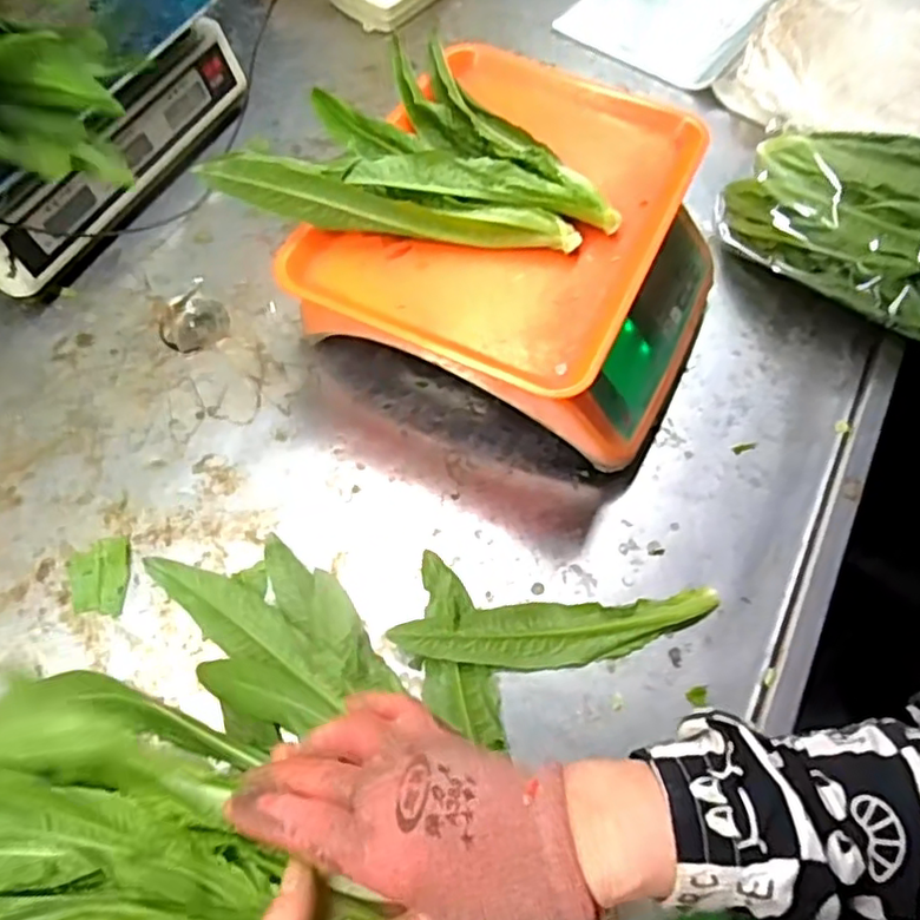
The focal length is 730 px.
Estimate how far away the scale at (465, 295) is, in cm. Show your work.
Opposite edges: (293, 229), (668, 401)
True span ≈ 32.8 cm
Span in pixels = sqrt((668 - 293)^2 + (401 - 229)^2) = 413 px
Distance from the camera = focal length * true span / span in pixels = 730 * 32.8 / 413 = 58.0 cm
